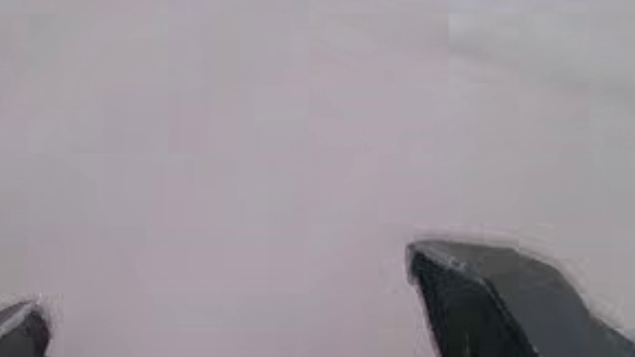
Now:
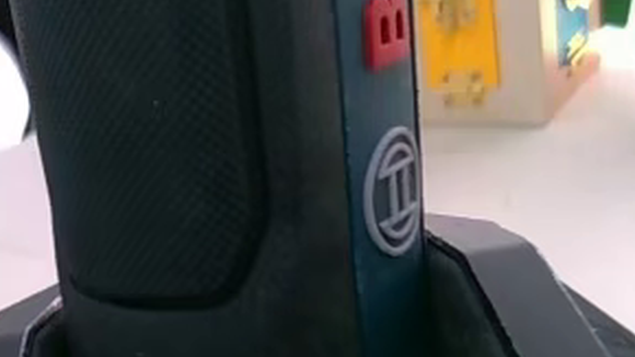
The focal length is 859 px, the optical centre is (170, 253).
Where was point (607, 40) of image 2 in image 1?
out of view
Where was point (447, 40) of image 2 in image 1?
out of view
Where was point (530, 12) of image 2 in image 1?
out of view
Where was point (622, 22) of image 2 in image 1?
out of view
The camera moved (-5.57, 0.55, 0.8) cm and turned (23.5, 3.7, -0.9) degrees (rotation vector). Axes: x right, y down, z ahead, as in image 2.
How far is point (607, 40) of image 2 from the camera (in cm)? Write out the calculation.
In image 1: out of view, so can't triangulate
Depth ≈ 59.3 cm
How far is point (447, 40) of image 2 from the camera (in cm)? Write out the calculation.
In image 1: out of view, so can't triangulate
Depth ≈ 53.0 cm
